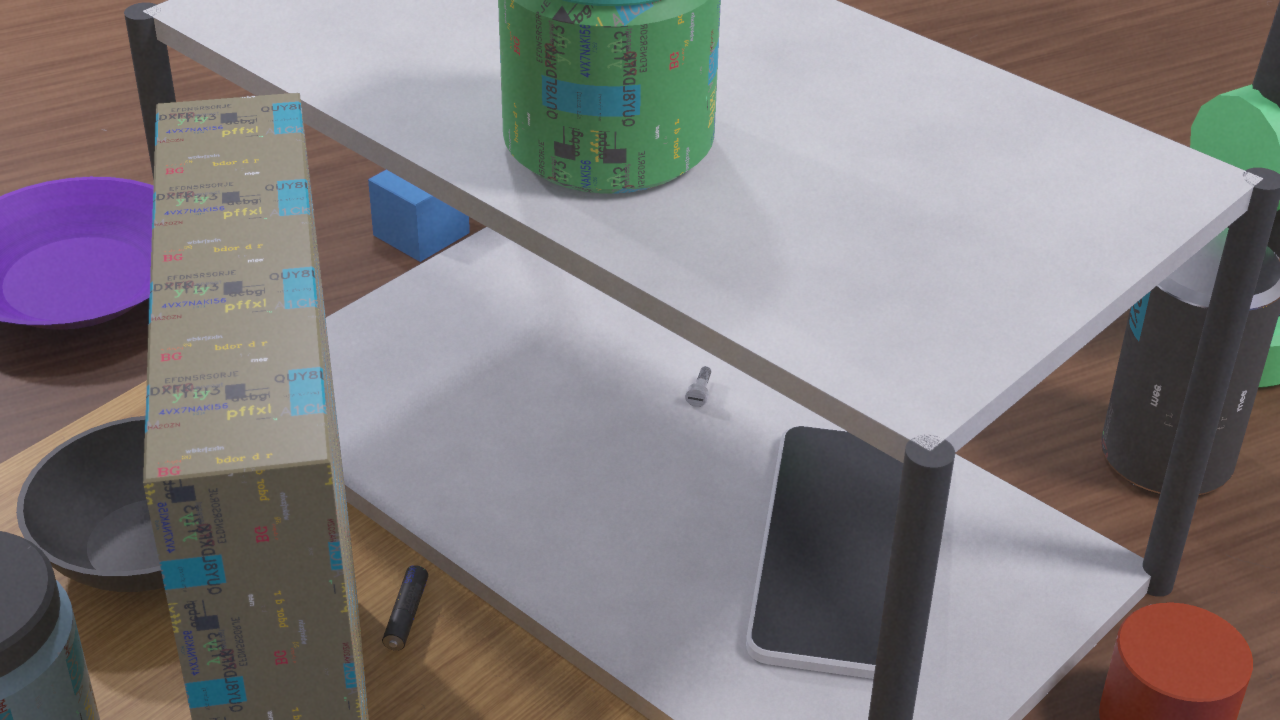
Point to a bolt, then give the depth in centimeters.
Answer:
(699,389), 93.5 centimeters

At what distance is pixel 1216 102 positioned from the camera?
35.99 inches

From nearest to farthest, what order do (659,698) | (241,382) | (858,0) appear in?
1. (241,382)
2. (659,698)
3. (858,0)

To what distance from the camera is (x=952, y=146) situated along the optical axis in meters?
0.74

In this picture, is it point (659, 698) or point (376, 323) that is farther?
point (376, 323)

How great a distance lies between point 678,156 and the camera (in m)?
0.70

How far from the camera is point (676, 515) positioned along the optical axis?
34.63 inches

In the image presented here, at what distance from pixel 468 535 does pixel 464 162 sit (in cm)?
21.3

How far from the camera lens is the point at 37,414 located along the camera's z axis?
3.109 ft

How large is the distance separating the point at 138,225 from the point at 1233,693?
64.7 cm

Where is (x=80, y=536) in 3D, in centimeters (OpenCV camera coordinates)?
(-26.2, 8.3, 86.9)

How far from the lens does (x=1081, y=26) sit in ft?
4.22

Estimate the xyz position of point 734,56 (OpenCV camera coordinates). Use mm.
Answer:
(40, -130, 793)

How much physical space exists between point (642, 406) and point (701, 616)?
147 millimetres

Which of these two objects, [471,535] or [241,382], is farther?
[471,535]

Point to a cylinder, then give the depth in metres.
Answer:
(1176, 666), 0.763 metres

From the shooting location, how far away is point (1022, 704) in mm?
791

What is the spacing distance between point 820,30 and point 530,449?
0.827ft

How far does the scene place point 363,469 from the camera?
90.2 centimetres
